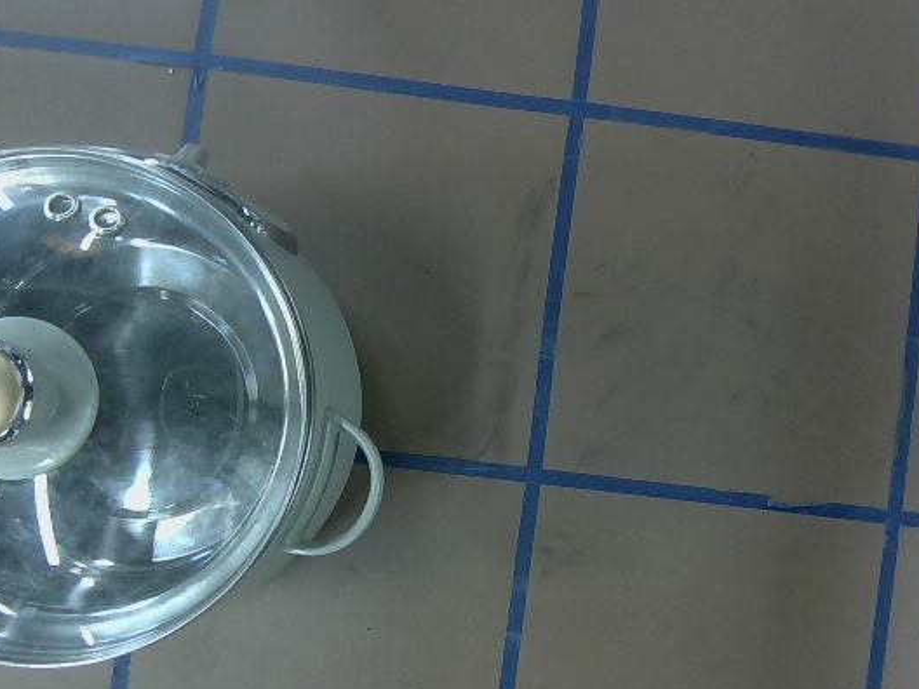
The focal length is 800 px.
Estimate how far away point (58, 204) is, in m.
0.393
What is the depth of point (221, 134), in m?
0.506
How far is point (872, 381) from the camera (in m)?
0.521
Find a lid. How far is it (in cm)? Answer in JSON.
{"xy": [174, 435], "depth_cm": 45.0}
